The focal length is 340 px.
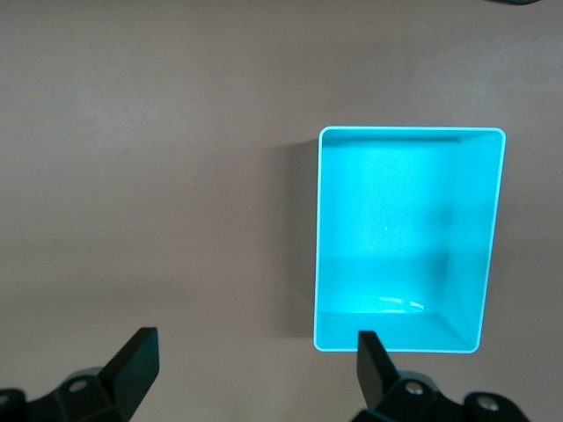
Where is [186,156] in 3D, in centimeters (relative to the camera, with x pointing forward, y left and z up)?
(54.7, 15.6, 8.9)

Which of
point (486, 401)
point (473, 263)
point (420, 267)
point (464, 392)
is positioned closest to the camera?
point (486, 401)

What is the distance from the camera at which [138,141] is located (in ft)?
1.787

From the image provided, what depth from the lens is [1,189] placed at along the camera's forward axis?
564mm

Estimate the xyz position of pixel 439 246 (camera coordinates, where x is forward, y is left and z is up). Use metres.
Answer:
(0.561, -0.258, -0.057)

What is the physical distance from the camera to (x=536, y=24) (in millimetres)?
499

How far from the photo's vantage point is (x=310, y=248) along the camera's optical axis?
0.571m

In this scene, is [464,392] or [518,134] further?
[464,392]

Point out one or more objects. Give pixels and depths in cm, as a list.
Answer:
- bin (488, 236): 46.1 cm

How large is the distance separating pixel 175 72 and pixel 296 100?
19.3 cm

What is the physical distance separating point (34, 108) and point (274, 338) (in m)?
0.551

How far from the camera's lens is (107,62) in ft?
1.716

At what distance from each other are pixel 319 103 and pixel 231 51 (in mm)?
155

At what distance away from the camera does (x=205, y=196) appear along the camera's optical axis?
55.9cm

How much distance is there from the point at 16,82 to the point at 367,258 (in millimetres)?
629

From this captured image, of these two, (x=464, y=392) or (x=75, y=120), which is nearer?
(x=75, y=120)

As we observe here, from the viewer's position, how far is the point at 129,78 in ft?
1.728

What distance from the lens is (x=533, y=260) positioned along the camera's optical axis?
566 mm
